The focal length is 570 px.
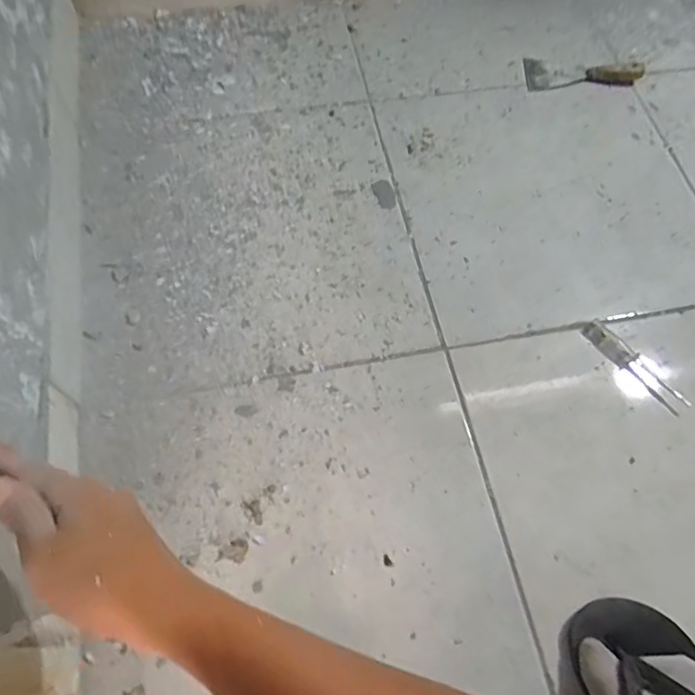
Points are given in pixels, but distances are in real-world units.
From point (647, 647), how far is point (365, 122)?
0.694 m

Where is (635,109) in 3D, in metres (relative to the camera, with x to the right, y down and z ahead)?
(0.408, -0.337, 0.812)

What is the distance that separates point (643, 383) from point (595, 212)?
0.236 meters

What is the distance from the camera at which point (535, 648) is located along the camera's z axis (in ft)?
1.729

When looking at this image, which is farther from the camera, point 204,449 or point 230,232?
point 230,232

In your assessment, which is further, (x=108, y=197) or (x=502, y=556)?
(x=108, y=197)

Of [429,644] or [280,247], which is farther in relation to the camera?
[280,247]

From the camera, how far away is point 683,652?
518mm

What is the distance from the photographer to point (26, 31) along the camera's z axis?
24.51 inches

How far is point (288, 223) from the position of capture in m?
0.723

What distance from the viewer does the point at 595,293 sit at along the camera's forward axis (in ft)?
2.284

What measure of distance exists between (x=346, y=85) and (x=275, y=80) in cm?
10.1

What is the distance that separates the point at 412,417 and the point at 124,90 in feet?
1.994

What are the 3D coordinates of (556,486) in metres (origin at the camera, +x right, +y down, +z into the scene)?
(0.217, 0.145, 0.597)

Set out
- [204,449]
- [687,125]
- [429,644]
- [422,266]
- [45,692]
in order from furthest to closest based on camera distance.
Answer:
[687,125] → [422,266] → [204,449] → [429,644] → [45,692]

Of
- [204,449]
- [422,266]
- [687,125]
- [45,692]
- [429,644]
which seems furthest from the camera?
[687,125]

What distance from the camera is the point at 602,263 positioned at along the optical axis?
71.3cm

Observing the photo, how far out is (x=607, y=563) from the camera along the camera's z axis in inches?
22.05

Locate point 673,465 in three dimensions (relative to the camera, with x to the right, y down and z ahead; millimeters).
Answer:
(347, 126, 610)

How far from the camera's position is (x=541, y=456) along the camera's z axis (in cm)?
60.9

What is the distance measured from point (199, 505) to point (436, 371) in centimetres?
29.0

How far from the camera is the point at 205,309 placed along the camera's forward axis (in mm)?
669

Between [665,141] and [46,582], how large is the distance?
34.78 inches
